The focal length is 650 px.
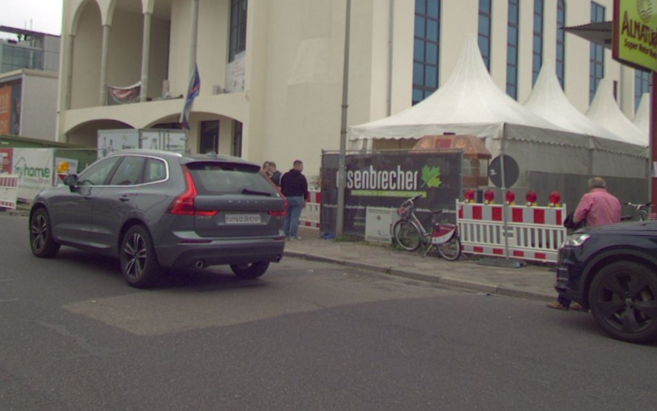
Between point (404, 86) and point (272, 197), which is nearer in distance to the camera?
point (272, 197)

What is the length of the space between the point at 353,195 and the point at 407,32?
34.4 feet

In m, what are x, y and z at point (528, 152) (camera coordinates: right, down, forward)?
(5.11, -1.34, 16.82)

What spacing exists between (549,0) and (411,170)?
21.2 meters

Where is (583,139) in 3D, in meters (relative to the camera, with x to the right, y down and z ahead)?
(7.43, -1.91, 19.21)

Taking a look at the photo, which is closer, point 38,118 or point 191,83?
point 191,83

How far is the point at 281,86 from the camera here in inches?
969

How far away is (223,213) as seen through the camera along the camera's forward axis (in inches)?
276

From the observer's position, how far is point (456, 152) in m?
15.4

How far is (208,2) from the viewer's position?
3004 cm

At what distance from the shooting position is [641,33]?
38.3ft

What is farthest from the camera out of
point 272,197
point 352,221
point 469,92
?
point 469,92

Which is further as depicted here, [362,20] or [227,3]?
[227,3]

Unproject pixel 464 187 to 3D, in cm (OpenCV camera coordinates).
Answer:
(267, -35, 1295)

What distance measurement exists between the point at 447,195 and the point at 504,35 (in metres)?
17.1

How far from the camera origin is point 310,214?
25.9ft

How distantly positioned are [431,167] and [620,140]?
10.8 meters

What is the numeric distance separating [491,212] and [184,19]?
23625 millimetres

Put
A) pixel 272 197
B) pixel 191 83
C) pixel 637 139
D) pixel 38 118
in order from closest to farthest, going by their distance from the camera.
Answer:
pixel 272 197 < pixel 637 139 < pixel 191 83 < pixel 38 118

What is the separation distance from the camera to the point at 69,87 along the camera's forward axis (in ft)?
121

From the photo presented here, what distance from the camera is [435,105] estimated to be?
59.9ft

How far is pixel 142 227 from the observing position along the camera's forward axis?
7586mm

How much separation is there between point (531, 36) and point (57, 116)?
30.2 meters
